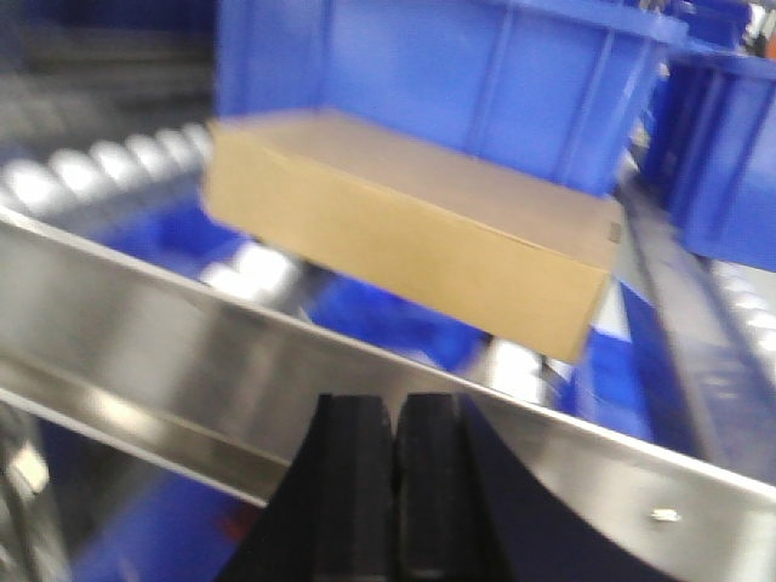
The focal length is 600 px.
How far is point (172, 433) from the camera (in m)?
0.287
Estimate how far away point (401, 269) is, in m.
0.345
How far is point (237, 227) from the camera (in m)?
0.382
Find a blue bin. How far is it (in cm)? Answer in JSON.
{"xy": [535, 87], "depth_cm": 44.8}
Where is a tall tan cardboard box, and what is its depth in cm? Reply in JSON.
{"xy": [497, 247], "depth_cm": 31.7}
